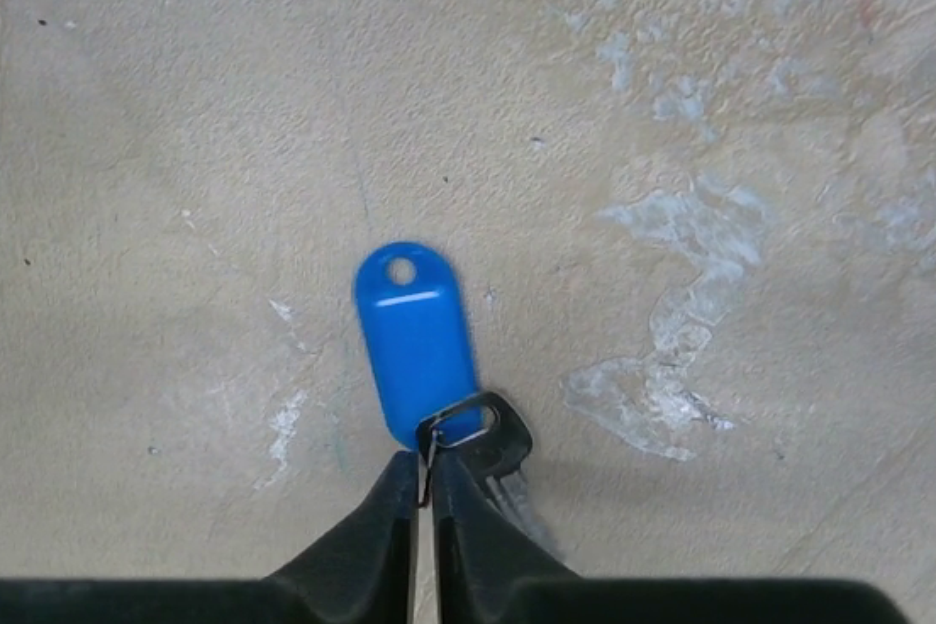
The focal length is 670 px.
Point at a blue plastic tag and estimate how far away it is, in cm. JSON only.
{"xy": [411, 336], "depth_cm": 14.1}
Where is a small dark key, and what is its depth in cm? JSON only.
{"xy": [495, 441], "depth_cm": 14.8}
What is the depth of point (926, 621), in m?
0.155
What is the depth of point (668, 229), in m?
0.130
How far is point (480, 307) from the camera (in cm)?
14.1
